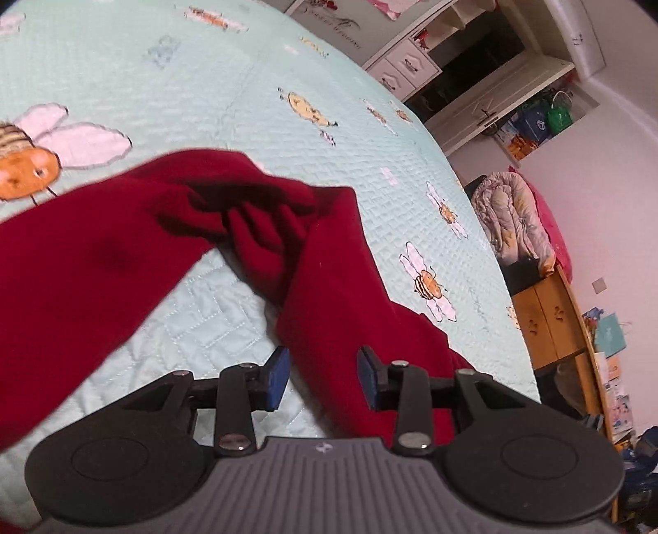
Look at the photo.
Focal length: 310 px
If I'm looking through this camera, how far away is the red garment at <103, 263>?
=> 14.3 cm.
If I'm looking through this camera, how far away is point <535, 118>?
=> 197.7 cm.
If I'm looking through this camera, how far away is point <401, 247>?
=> 47.2 cm.
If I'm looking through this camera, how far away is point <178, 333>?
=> 18.0 cm.
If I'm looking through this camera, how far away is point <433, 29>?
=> 181.9 cm.
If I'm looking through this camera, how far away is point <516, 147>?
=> 216.2 cm.
